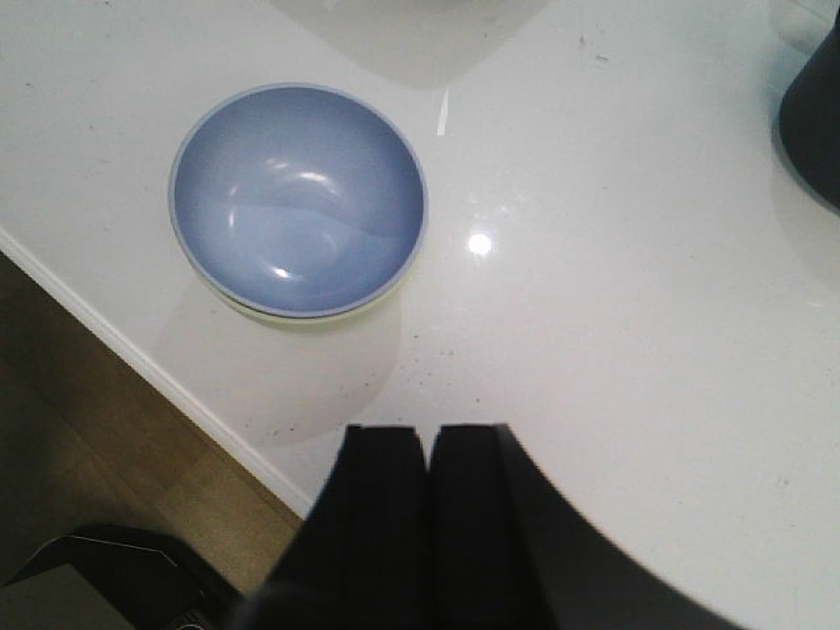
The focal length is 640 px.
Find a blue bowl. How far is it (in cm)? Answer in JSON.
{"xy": [298, 190], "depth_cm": 39.8}
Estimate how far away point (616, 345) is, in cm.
40.1
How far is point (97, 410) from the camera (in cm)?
110.1
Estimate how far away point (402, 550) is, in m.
0.081
